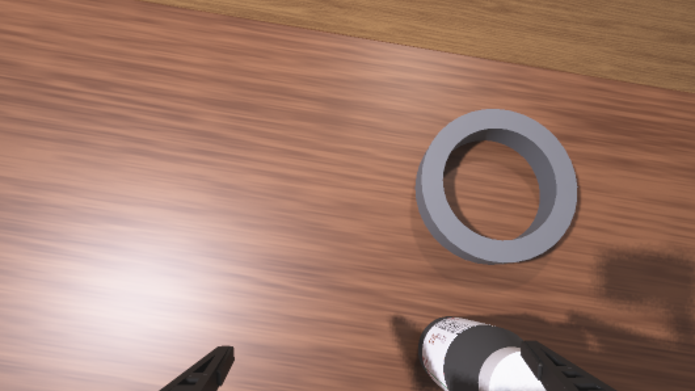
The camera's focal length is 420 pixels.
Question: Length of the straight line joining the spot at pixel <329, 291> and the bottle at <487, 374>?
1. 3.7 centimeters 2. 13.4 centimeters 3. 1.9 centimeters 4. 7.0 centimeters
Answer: 2. 13.4 centimeters

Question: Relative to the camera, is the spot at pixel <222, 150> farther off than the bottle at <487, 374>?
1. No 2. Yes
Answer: 2. Yes

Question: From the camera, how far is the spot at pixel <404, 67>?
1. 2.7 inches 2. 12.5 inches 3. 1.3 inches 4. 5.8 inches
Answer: 2. 12.5 inches

